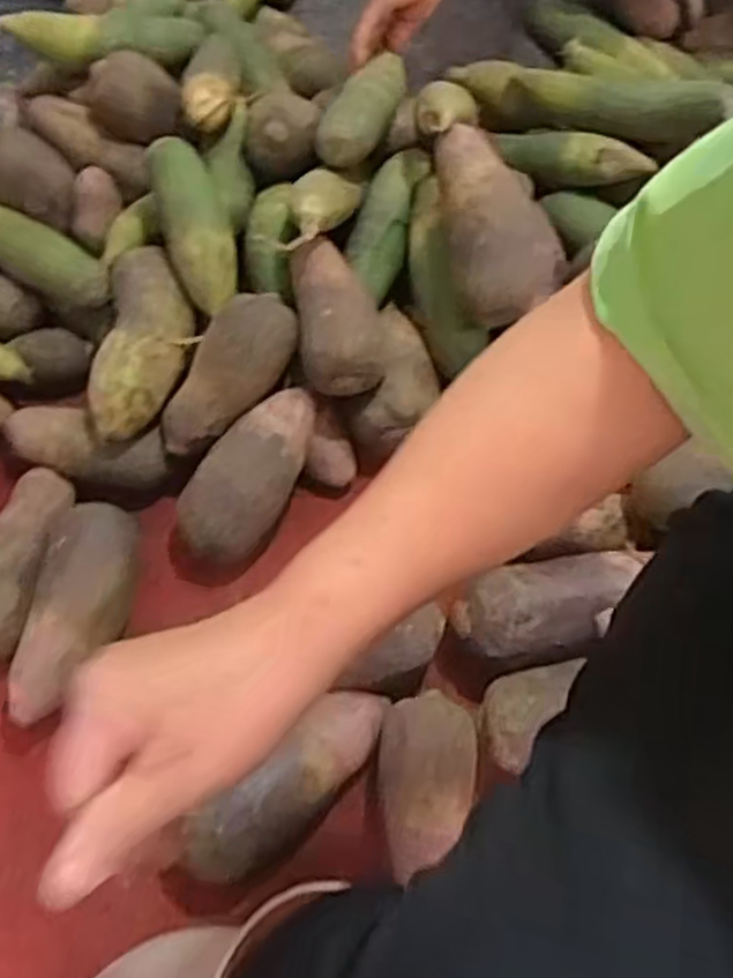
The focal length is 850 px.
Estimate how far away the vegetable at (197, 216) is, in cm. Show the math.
Edges: (165, 136), (218, 312)
True size ≈ 16.4 cm
Size in pixels = sqrt((218 - 165)^2 + (312 - 136)^2) = 184 px
Depth = focal length * true size / size in pixels = 850 * 16.4 / 184 = 75.8 cm
